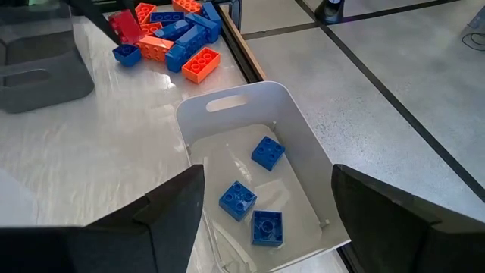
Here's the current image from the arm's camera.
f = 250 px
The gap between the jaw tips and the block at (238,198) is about 0.179 metres.
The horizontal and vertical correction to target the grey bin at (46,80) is 0.286 metres to the left and 0.009 metres up.
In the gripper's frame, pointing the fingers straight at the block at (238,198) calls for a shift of 0.016 metres to the left and 0.108 metres down.
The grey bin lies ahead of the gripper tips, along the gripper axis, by 0.251 metres.
